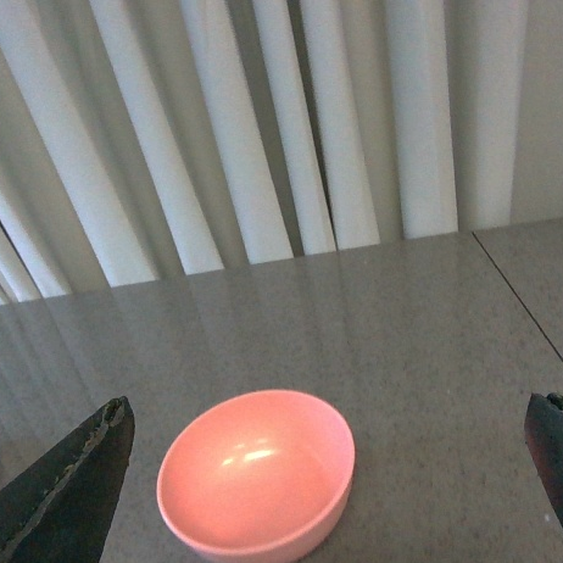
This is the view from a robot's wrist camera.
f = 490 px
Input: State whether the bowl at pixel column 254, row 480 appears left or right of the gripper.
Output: left
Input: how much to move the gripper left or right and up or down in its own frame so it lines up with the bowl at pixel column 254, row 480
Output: Shift 1.0 in to the left and 9.5 in down.
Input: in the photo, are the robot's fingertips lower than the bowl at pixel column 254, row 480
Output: No.
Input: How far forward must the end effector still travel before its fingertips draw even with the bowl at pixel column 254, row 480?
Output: Roughly 7.1 in ahead of the tips.
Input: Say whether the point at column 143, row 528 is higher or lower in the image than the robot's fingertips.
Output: In the image, the point at column 143, row 528 appears lower than the robot's fingertips.
